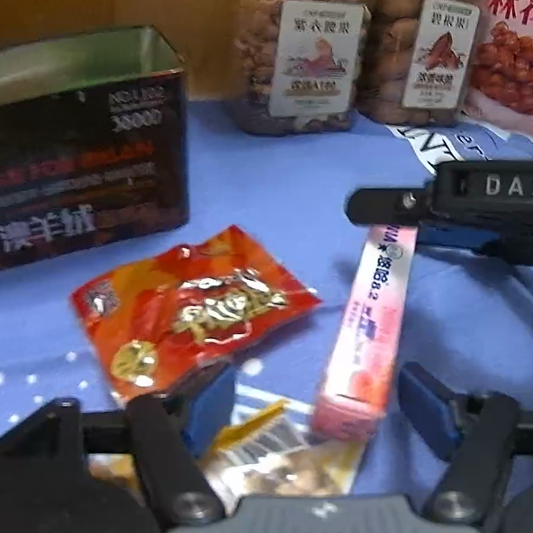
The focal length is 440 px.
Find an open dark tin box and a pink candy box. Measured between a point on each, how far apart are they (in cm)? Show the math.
Open dark tin box: pixel (11, 183), depth ≈ 15.9 cm
Pink candy box: pixel (370, 331), depth ≈ 15.0 cm
Offset in the image plane ≈ 16.7 cm
Depth offset = 15.9 - 15.0 = 0.9 cm
Total distance = √(offset in the image plane² + depth offset²) = √(16.7² + 0.9²) = 16.7 cm
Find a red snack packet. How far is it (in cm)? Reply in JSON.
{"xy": [189, 313], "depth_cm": 16.9}
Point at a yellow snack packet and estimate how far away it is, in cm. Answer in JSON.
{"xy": [278, 462], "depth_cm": 14.4}
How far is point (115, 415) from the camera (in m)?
0.088
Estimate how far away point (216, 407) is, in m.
0.116
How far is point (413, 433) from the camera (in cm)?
16.0
